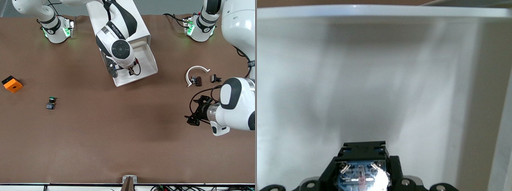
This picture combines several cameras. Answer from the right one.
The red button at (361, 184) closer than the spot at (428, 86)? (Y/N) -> Y
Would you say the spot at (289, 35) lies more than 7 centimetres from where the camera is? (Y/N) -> Y
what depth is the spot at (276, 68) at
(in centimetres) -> 15.1 centimetres
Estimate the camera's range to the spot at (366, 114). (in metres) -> 0.201 metres
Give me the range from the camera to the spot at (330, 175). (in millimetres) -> 128 millimetres
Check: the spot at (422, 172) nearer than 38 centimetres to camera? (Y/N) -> Y
